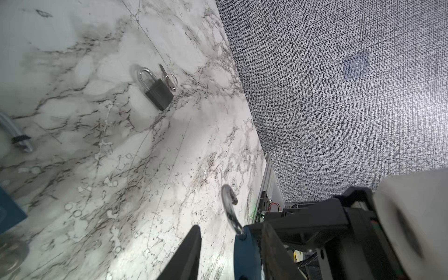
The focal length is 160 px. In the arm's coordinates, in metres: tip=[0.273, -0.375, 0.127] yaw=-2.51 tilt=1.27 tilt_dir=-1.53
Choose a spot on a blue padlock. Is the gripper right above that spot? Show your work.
Blue padlock: at (244, 254)
Where the gripper would land: (117, 231)
Gap right in the picture ≈ 0.027 m
Gap up in the picture ≈ -0.014 m
Picture right, in the arm's axes = (cos(yaw), sin(yaw)) = (cos(-2.51), sin(-2.51)) = (-0.807, -0.590)
Picture up, in the arm's axes = (-sin(yaw), cos(yaw)) = (0.590, -0.807)
Move = gap right * picture right + gap up * picture up = 0.027 * (-0.807, -0.590) + (-0.014) * (0.590, -0.807) = (-0.030, -0.005) m
New position = tip + move = (0.273, -0.375) + (-0.030, -0.005) = (0.243, -0.380) m
Length of the move = sqrt((-0.030)^2 + (-0.005)^2) = 0.030 m
Lined up (within 0.02 m)? 0.030 >= 0.02, so no
